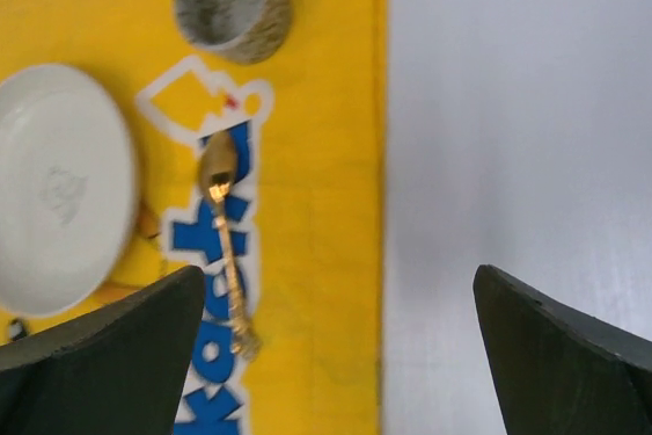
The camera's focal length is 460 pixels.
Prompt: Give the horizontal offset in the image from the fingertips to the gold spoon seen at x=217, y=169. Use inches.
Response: 4 inches to the left, approximately.

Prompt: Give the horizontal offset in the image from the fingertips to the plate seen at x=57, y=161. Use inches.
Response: 9 inches to the left, approximately.

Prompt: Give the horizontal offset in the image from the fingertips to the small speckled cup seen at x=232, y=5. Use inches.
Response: 3 inches to the left, approximately.

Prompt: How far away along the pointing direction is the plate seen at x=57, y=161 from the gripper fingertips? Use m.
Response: Estimated 0.20 meters.

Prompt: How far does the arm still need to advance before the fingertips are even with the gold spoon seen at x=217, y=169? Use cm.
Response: Something like 15 centimeters.

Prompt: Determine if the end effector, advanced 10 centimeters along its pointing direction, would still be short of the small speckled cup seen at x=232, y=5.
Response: yep

